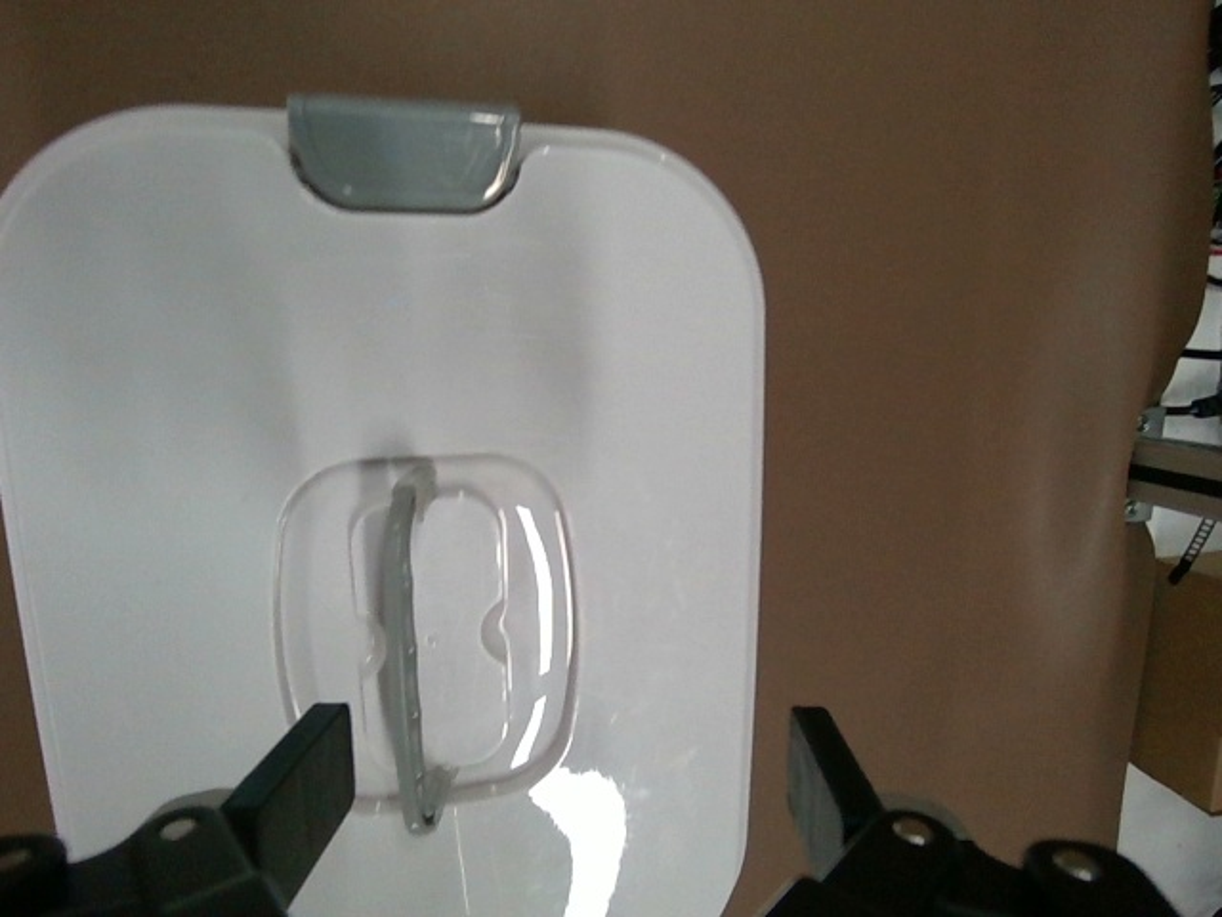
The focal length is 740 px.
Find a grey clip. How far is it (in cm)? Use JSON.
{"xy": [371, 153], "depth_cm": 20.9}
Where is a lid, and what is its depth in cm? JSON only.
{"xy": [417, 469], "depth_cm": 23.8}
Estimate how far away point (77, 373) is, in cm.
20.8
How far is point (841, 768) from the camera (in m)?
0.12
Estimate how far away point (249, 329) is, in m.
0.22
